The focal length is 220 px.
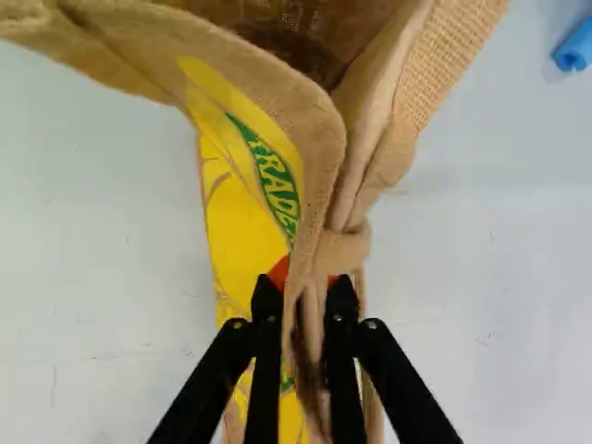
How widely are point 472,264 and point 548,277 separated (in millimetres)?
176

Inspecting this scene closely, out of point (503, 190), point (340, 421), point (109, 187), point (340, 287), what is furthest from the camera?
point (503, 190)

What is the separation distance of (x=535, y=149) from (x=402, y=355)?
1.687ft

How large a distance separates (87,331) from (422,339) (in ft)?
1.991

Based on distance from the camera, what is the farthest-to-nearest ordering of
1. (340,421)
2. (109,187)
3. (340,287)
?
(109,187) > (340,287) > (340,421)

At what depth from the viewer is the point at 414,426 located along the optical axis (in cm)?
8.3

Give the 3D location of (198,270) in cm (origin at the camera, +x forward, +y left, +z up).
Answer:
(37.4, 17.6, -6.9)

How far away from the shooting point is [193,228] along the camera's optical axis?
1.198 feet

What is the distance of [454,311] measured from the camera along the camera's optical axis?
0.417 m

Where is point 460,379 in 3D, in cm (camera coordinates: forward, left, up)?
(43.8, -32.1, -30.5)

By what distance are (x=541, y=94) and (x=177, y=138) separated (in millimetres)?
636

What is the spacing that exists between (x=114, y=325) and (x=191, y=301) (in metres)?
0.140

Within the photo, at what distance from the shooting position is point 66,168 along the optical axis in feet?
1.121

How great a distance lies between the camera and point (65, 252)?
357mm

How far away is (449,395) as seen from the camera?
1.445ft

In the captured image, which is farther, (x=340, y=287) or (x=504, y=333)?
(x=504, y=333)

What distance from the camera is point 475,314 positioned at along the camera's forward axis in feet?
1.383

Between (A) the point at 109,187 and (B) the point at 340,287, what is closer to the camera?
(B) the point at 340,287

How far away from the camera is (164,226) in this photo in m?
0.362

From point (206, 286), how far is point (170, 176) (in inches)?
7.48

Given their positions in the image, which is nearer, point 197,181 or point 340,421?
point 340,421

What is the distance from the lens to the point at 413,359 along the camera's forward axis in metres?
0.425

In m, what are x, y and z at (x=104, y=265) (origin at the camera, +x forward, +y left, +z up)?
(0.363, 0.330, -0.058)
